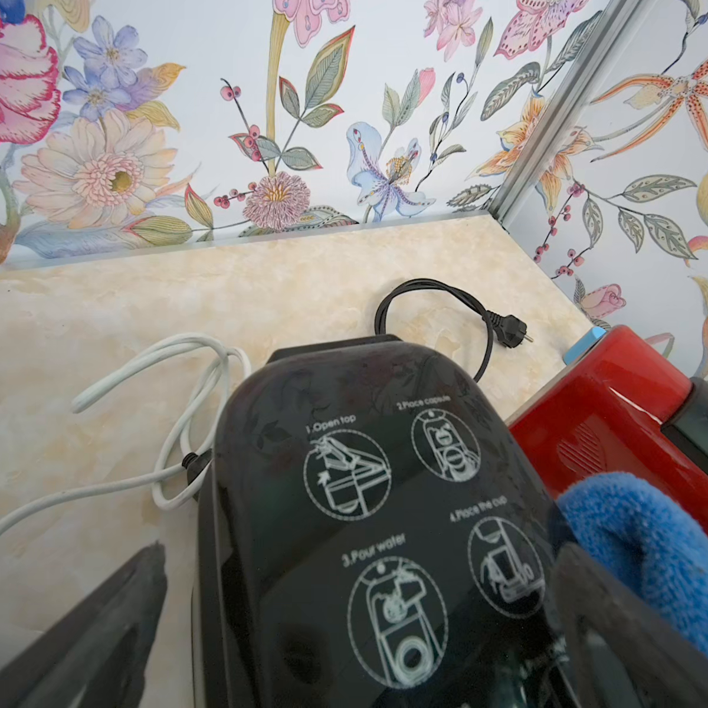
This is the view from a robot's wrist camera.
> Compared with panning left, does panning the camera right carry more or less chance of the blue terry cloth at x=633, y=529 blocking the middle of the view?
More.
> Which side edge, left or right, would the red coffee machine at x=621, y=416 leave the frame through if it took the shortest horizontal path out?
Right.
